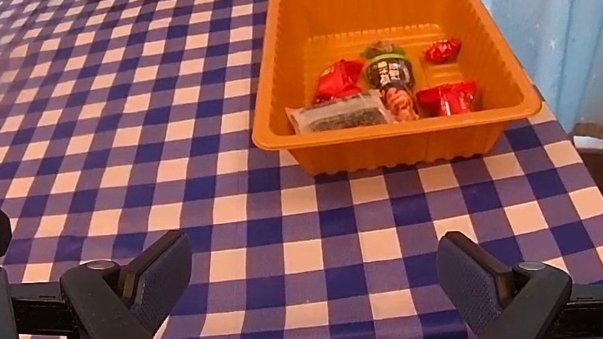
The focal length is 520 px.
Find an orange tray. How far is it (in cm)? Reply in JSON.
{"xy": [321, 19], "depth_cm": 58.8}
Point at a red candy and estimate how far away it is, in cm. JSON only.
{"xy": [336, 82], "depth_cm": 48.6}
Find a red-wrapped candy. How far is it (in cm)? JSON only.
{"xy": [455, 97], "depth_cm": 43.1}
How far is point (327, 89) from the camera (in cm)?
48.4
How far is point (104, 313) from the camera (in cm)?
7.3
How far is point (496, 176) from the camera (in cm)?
40.2
